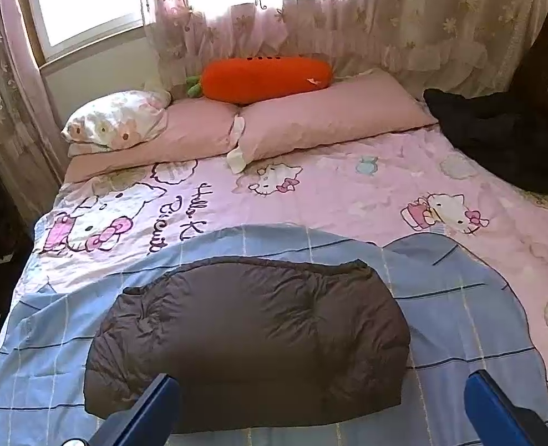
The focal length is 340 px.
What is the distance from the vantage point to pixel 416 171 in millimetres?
938

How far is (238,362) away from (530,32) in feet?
5.62

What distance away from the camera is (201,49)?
3.944ft

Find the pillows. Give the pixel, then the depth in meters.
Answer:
(324, 121), 1.052 meters

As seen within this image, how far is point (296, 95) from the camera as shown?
1.16 m

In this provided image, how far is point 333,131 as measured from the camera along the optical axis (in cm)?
105.0

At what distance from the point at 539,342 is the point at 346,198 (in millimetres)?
590

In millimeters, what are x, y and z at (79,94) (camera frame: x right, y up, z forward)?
(-894, 609, 1294)

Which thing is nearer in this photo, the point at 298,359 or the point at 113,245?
the point at 298,359

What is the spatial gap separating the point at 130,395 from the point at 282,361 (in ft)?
0.92

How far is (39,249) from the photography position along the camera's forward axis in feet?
3.05

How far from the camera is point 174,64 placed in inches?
48.02

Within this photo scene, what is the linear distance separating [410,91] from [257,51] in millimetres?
630

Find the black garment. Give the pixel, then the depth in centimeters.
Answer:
[502,144], 83.4 centimeters

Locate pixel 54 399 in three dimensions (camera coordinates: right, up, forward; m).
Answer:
(-0.504, -0.351, 0.563)

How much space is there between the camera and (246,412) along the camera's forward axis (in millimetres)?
477

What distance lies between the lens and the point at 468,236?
736 mm

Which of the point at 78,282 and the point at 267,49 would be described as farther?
the point at 267,49

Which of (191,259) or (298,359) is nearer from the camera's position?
(298,359)
